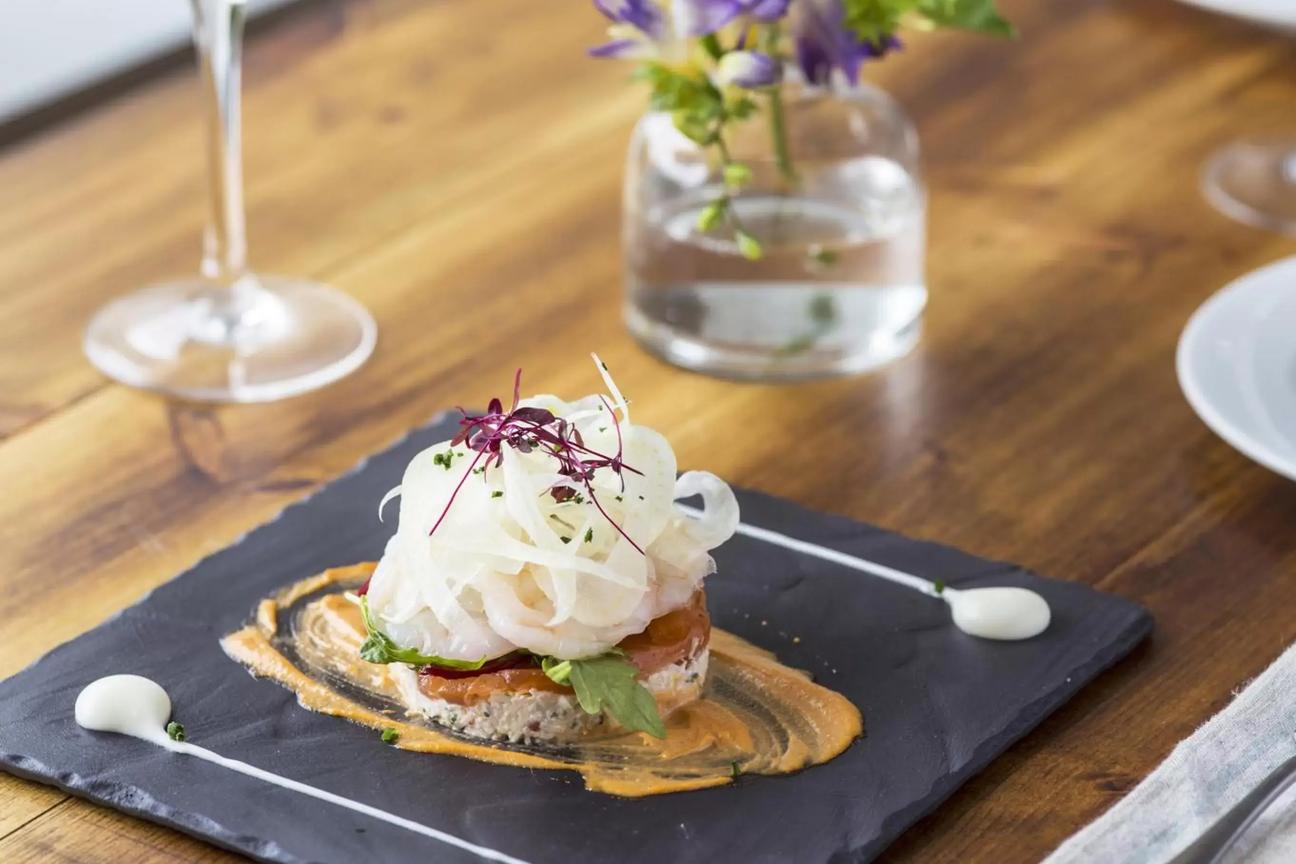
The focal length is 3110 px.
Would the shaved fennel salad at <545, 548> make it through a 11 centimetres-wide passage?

yes

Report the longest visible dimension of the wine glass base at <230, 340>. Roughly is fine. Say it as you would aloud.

seven centimetres

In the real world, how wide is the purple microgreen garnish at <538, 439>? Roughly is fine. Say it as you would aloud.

four centimetres

